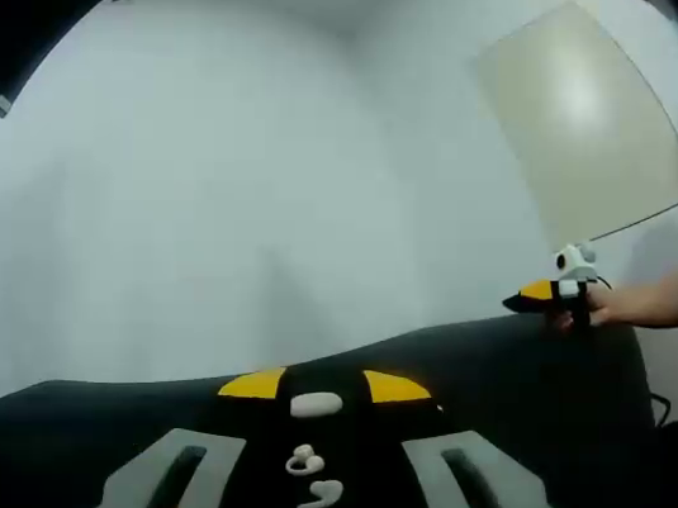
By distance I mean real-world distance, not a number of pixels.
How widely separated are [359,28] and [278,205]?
1.230 meters

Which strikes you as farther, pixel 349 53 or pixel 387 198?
pixel 349 53

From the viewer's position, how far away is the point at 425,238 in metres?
0.967

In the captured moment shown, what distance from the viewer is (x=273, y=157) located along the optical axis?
0.770 m

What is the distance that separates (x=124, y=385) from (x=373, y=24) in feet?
5.755

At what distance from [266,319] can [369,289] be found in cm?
35.4

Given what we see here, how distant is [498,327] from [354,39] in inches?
60.50

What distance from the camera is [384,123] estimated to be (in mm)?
1072

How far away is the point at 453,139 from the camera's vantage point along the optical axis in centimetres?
83.1

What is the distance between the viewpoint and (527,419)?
14.3cm

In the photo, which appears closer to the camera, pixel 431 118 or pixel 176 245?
pixel 176 245

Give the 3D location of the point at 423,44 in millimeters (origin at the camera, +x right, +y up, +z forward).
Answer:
(373, 881, 842)

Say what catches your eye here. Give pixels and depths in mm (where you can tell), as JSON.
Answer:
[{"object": "charging case", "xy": [316, 404], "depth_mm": 262}, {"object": "black table", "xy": [544, 368]}]

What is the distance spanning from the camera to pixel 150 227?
52.7 cm

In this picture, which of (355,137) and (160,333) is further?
(355,137)

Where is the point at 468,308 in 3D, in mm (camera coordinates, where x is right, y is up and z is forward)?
(441, -186, 830)

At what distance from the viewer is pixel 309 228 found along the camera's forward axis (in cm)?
78.5

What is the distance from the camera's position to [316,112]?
0.919 meters
